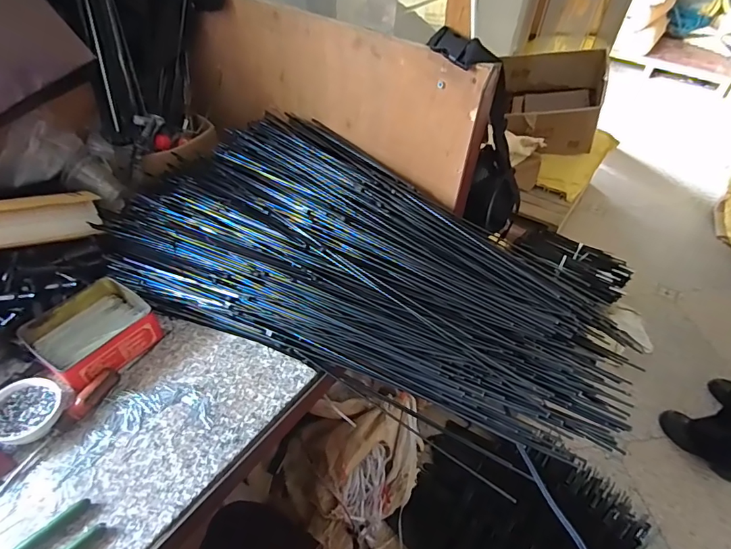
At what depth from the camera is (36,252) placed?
60.1cm

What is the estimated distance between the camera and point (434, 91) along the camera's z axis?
58.7 centimetres

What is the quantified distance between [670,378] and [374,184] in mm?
1468

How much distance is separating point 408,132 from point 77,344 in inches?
20.85

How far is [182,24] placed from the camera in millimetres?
766

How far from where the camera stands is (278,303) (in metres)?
0.54

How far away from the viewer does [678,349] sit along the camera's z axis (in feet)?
5.14

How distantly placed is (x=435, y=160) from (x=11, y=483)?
2.074 feet

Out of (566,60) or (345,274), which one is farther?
(566,60)

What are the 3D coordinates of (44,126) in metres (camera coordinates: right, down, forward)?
(-0.482, -0.219, 0.671)

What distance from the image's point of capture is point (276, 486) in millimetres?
1055

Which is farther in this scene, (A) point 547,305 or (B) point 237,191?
(B) point 237,191

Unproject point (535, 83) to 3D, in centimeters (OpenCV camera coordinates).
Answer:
(85.9, -95.3, 227.2)

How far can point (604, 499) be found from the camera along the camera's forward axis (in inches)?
43.74

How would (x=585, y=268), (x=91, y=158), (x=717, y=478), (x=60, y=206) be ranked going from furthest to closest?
1. (x=585, y=268)
2. (x=717, y=478)
3. (x=91, y=158)
4. (x=60, y=206)

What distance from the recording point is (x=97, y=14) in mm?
694

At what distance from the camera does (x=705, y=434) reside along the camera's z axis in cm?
129.6

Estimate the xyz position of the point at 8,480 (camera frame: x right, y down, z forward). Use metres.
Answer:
(-0.363, 0.209, 0.423)

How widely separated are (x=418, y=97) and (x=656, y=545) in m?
1.32

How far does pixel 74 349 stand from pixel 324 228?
0.35m

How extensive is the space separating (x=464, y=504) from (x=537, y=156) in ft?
5.81

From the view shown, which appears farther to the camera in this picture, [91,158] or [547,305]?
[91,158]

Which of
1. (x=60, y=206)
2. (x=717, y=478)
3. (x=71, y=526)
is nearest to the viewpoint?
(x=71, y=526)
